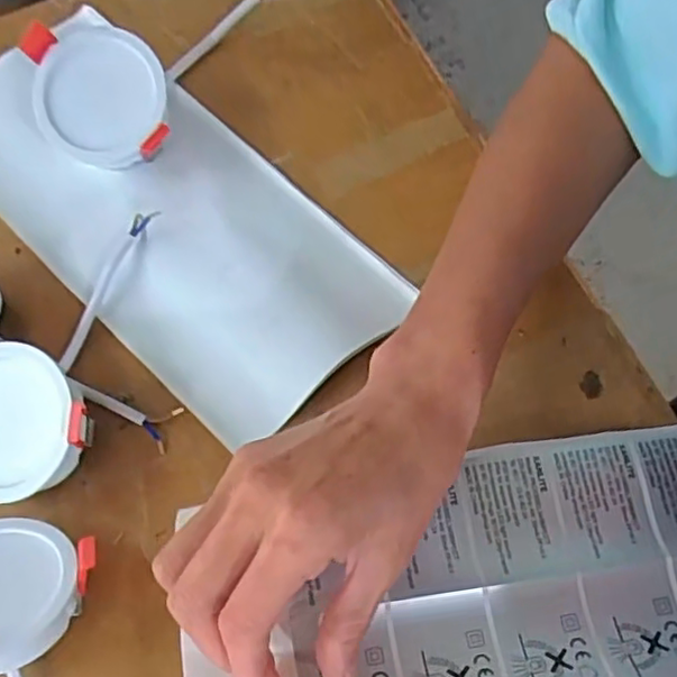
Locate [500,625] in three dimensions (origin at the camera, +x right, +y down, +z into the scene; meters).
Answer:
(0.068, 0.121, 0.274)

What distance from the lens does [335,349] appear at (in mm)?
366

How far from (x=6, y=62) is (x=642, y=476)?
16.65 inches

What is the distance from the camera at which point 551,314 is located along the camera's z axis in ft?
1.196

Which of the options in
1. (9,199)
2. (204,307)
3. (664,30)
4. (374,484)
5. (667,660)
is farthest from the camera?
(9,199)

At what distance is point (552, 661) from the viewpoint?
0.262 metres

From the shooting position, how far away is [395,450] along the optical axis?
0.243m

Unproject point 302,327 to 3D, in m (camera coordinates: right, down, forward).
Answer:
(-0.017, -0.002, 0.376)

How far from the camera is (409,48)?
47.0 cm

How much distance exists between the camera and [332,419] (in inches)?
10.33

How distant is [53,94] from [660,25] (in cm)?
31.4

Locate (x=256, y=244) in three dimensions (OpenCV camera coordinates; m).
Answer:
(-0.042, -0.045, 0.403)

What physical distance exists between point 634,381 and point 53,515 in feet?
0.952

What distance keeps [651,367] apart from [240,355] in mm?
1008

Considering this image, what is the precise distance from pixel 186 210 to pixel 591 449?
0.830ft

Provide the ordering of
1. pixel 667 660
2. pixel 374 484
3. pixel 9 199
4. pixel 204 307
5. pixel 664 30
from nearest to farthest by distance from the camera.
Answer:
pixel 374 484, pixel 667 660, pixel 664 30, pixel 204 307, pixel 9 199

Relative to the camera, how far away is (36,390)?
0.333 meters

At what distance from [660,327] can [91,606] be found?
110.0 cm

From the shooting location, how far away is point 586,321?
36.1 centimetres

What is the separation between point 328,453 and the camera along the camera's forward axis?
24.2cm

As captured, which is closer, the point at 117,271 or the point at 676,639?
the point at 676,639

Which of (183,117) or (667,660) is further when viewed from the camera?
(183,117)

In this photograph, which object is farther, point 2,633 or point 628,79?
point 628,79
